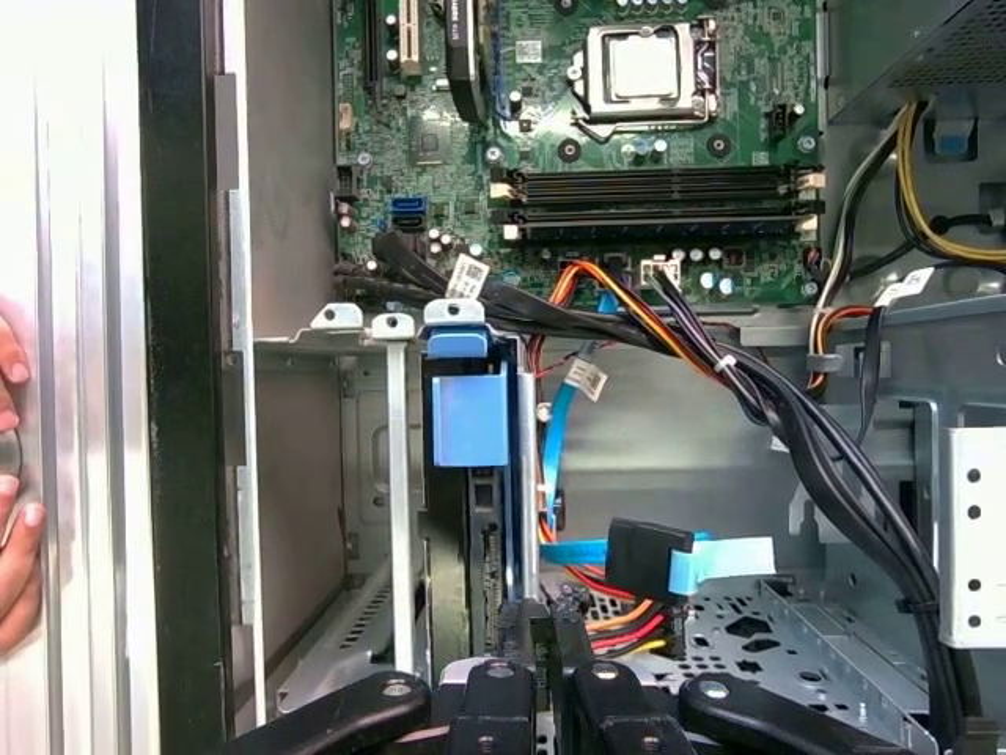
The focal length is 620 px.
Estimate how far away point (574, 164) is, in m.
0.31
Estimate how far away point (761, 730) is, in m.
0.10
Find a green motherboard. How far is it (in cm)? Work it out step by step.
Pixel: (406, 148)
Endpoints: (337, 152), (818, 152)
Span in the image = 818 - 337 = 481 px
Physical span ~ 24.4 cm
Distance from the camera = focal length * physical span / span in the image = 620 * 24.4 / 481 = 31.5 cm
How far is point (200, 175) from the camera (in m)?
0.16
